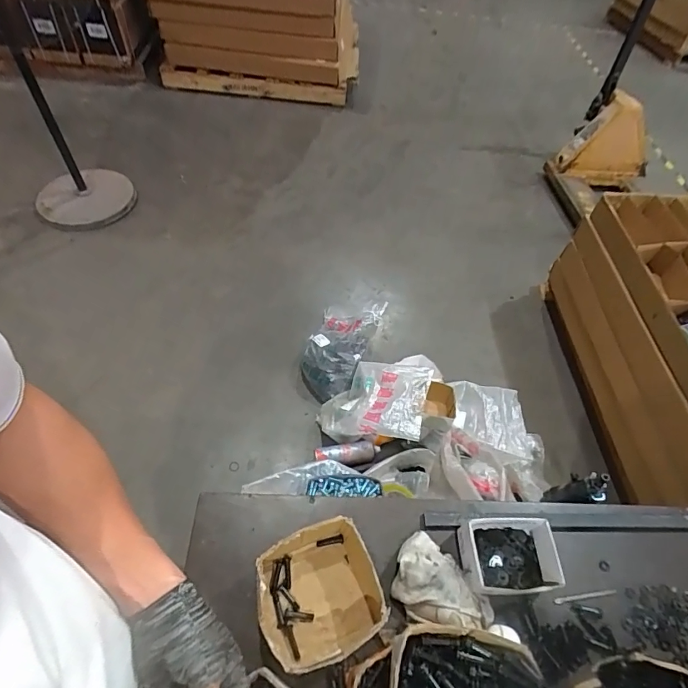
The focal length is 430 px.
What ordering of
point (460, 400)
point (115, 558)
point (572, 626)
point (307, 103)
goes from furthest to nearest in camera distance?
point (307, 103) > point (460, 400) > point (572, 626) > point (115, 558)

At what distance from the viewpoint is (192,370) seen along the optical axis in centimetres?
160.6

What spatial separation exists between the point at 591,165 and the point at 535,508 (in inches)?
93.85

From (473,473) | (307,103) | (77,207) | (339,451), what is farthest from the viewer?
(307,103)

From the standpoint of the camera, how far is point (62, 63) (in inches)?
81.21

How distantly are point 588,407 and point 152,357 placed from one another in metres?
1.61

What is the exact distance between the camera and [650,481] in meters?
1.36

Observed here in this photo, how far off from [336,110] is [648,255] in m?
1.59

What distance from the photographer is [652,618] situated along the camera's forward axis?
0.61m

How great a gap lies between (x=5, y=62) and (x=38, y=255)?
109.4 cm

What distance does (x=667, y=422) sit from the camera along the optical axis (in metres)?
1.33

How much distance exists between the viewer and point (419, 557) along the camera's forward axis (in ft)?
1.96

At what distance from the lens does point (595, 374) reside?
5.343ft

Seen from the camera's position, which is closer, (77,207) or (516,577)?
(516,577)

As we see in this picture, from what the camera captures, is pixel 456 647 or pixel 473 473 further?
pixel 473 473

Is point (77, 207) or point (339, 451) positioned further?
point (77, 207)

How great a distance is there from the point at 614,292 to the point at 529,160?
4.126ft

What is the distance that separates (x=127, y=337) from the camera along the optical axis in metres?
1.58

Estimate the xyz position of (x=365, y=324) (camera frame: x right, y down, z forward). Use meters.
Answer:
(0.072, -0.065, 1.461)

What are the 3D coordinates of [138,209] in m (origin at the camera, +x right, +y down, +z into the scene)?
(-0.903, -0.594, 1.908)

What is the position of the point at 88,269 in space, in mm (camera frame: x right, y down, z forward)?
(-976, -284, 1655)

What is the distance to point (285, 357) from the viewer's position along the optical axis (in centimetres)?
166.3

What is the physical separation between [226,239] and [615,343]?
1634mm
